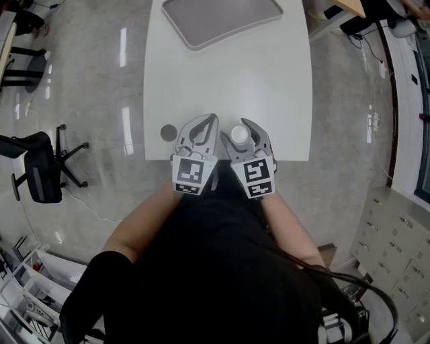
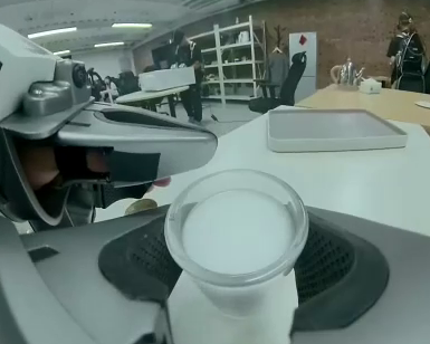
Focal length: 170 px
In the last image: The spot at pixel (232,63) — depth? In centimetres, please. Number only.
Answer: 340
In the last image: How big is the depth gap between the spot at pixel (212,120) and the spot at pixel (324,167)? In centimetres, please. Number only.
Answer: 272
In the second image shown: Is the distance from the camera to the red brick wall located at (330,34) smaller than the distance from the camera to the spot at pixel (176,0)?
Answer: Yes.
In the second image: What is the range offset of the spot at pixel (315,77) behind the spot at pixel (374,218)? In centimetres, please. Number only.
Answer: 225
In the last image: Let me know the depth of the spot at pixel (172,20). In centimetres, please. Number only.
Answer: 414
